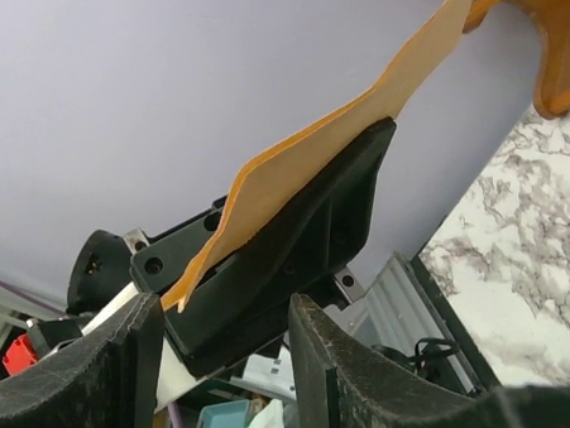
Prompt: Which sits further from the lens, pixel column 124, row 412 or pixel column 482, row 273?
Response: Pixel column 482, row 273, it's more distant.

Prompt: Pixel column 12, row 381 and pixel column 162, row 158: how much farther off is the second one? Report lengths in cm.
Response: It's 59.7cm deeper.

Prompt: What's the camera's distance to pixel column 336, row 121? Report lengths in cm.
Response: Roughly 15.6cm from the viewpoint.

